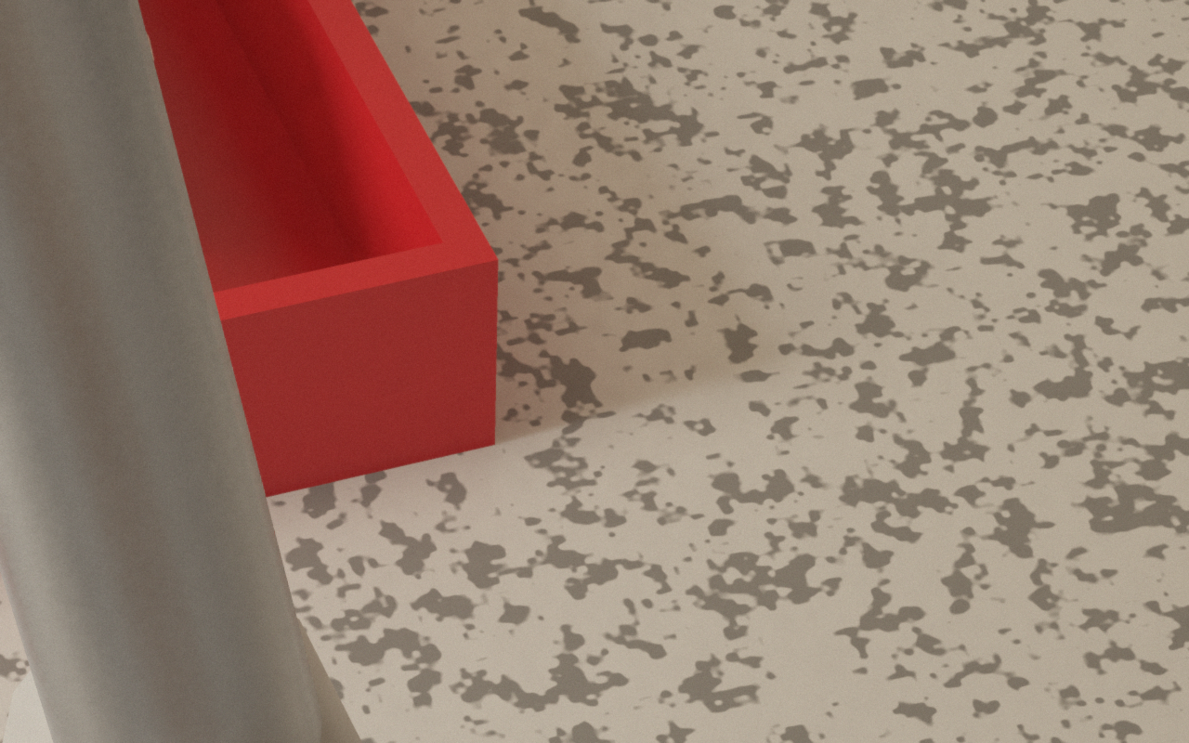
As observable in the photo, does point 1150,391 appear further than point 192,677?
Yes

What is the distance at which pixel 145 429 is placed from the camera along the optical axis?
1.282 m

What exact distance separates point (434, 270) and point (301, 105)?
15.8 centimetres

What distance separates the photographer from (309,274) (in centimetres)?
164.9

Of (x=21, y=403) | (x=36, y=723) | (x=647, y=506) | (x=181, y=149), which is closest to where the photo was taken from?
(x=21, y=403)

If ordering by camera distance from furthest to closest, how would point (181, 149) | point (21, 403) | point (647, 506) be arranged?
point (181, 149) > point (647, 506) > point (21, 403)

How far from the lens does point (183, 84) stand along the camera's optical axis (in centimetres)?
183.6

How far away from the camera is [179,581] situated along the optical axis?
4.318 feet

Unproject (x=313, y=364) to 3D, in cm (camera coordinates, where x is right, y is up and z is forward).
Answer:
(-8.5, 0.2, 165.6)

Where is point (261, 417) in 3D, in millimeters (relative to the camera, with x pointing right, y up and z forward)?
(-101, -14, 1662)

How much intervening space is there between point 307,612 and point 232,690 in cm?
29.6

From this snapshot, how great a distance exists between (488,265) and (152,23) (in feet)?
0.827

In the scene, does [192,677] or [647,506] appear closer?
[192,677]

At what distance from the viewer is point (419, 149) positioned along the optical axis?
1697mm

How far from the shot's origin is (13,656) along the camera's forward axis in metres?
1.628

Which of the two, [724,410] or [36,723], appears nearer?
[36,723]

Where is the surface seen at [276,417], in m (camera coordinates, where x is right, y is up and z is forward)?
(-0.097, -0.014, 1.665)

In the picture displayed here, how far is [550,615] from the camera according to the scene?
164.7 cm

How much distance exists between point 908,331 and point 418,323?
17.9cm

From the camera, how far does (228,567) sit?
52.18 inches

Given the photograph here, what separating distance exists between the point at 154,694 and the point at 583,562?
13.52 inches

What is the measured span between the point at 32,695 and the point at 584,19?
1.685ft

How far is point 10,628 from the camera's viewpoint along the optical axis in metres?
1.637
